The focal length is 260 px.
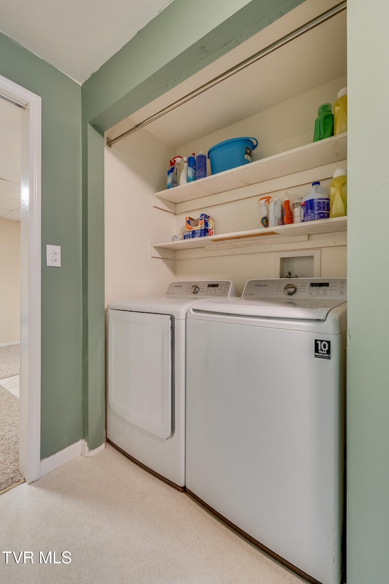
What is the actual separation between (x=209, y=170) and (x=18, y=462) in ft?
8.18

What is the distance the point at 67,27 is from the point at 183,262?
1.61m

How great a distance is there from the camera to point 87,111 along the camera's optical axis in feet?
5.26

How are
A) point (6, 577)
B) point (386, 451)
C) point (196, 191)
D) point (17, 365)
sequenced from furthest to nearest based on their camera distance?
1. point (17, 365)
2. point (196, 191)
3. point (6, 577)
4. point (386, 451)

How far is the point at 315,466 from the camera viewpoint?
36.2 inches

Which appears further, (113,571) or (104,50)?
(104,50)

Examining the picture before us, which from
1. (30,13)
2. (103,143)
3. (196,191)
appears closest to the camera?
(30,13)

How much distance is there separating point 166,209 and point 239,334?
156 centimetres

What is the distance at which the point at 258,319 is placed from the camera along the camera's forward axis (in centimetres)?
106

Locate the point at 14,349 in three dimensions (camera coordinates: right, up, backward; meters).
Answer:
(-3.04, -0.97, -4.36)

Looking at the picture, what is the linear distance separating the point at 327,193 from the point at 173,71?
1.08 m

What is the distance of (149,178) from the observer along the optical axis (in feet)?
7.09

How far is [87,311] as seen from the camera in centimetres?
166

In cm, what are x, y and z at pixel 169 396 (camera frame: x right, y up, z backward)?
(-13, -55, -137)

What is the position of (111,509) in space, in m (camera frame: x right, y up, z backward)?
(-0.41, -1.08, -1.28)

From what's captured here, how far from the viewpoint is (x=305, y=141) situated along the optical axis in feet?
5.55

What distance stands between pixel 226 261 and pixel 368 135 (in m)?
1.35

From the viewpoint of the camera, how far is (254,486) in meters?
1.08

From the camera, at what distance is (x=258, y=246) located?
1.91 meters

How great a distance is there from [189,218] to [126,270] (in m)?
0.69

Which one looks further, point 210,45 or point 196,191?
point 196,191

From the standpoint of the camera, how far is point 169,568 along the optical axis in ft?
3.32

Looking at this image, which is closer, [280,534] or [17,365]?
[280,534]
